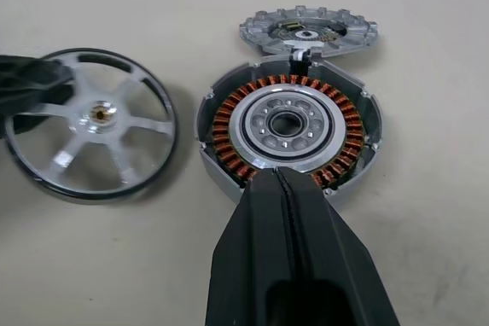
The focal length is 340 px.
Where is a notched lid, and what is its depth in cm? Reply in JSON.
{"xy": [308, 28], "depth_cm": 23.2}
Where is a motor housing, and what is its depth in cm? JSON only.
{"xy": [290, 126], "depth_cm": 17.5}
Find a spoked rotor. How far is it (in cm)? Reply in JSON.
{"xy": [93, 136], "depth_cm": 17.0}
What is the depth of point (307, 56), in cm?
19.0
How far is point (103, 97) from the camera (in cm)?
17.6
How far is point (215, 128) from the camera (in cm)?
17.4
